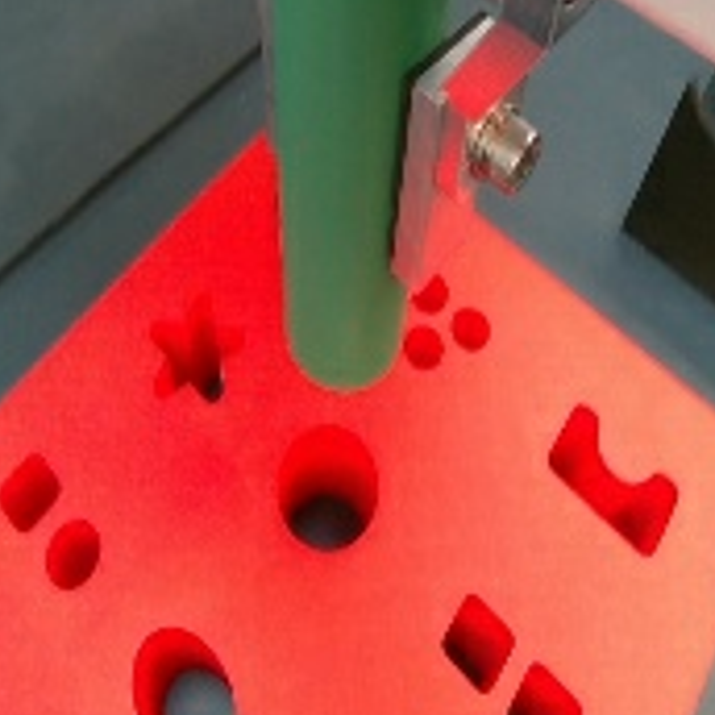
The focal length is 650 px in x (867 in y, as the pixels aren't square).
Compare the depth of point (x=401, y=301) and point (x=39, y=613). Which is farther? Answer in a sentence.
Point (x=39, y=613) is deeper.
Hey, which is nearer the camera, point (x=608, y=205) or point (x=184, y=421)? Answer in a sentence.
That would be point (x=184, y=421).
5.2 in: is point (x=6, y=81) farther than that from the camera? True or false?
True
